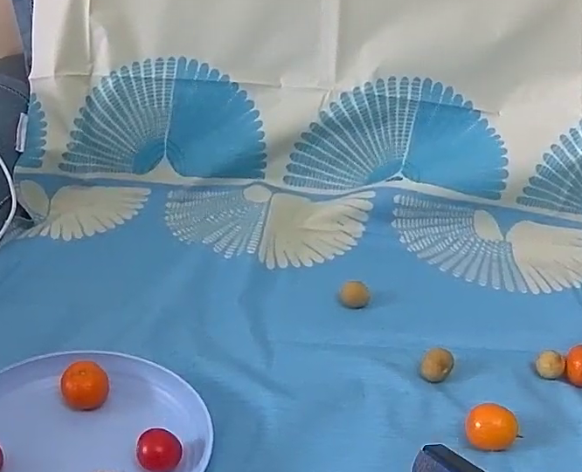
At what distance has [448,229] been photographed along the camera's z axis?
739 mm

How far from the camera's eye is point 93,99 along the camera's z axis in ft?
2.563

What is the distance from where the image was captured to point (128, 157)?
809mm

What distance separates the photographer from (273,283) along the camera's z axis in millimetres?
651

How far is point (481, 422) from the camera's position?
45.3 cm

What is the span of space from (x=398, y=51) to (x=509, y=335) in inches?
14.22

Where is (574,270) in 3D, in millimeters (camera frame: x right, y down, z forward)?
(322, 33, 692)

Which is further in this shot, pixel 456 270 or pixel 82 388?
pixel 456 270

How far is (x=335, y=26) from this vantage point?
29.73 inches

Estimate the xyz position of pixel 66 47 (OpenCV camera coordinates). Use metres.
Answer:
(-0.274, -0.242, 0.766)

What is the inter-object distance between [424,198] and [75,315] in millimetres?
407

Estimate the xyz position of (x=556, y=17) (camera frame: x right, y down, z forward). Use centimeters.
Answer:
(33.0, -26.9, 72.7)

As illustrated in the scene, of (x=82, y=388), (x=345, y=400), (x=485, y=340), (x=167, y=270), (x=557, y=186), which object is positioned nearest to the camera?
(x=82, y=388)

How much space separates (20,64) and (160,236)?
16.08 inches

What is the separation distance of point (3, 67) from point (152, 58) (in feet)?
0.891

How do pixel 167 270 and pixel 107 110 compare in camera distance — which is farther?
pixel 107 110

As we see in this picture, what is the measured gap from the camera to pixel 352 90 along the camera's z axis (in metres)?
0.767

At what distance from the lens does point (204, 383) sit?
1.669 feet

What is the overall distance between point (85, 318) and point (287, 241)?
0.239m

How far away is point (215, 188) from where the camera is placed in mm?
807

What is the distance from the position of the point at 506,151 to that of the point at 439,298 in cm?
21.7

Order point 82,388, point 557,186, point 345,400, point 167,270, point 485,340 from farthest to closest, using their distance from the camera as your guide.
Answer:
point 557,186
point 167,270
point 485,340
point 345,400
point 82,388

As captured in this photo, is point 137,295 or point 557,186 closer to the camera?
point 137,295
